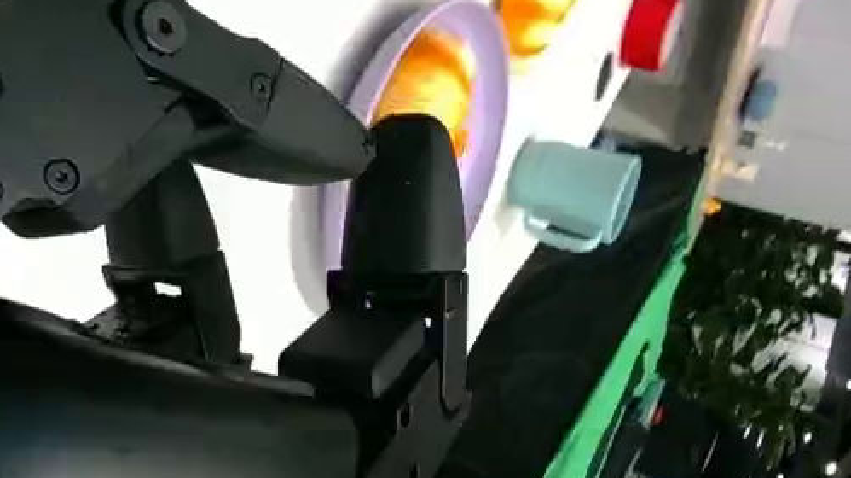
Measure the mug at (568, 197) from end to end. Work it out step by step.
Real size: about 11.3 cm
Opposite edges: (509, 187), (630, 208)
Apparent size = sqrt((630 - 509)^2 + (208 - 187)^2) = 123 px
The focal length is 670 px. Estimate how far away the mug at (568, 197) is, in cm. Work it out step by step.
Depth = focal length * real size / apparent size = 670 * 11.3 / 123 = 61.6 cm
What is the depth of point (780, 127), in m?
2.03
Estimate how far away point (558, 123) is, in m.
0.66
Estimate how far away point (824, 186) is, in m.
2.12
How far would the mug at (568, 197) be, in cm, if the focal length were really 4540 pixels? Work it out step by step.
Depth = focal length * real size / apparent size = 4540 * 11.3 / 123 = 417.1 cm
